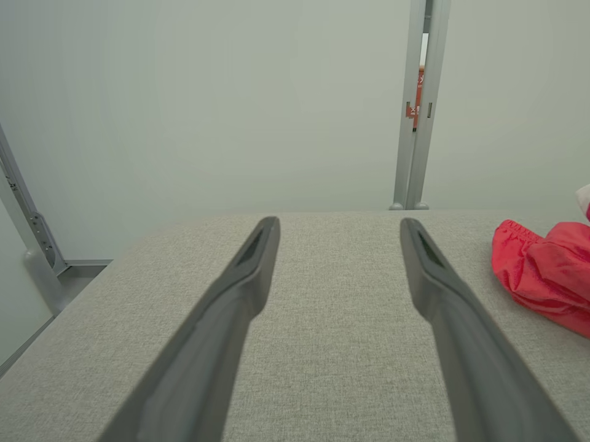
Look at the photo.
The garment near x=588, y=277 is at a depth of 20 centimetres.
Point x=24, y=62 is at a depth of 69 centimetres.
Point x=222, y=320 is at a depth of 7 centimetres.
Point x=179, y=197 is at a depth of 82 centimetres.
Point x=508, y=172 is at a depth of 71 centimetres.
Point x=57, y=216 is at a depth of 88 centimetres.
